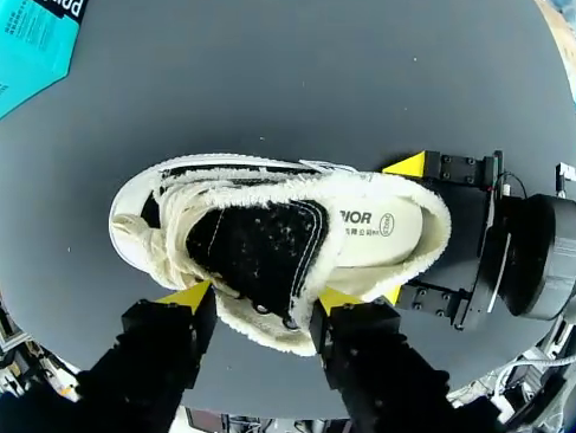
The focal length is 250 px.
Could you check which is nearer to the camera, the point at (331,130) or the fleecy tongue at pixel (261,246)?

the fleecy tongue at pixel (261,246)

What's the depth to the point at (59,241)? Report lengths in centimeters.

about 21.6 cm

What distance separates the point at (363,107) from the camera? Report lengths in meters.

about 0.189 m

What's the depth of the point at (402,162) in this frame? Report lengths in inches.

about 6.9 in

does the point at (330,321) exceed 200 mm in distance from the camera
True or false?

false

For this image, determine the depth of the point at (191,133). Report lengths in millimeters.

about 195 mm

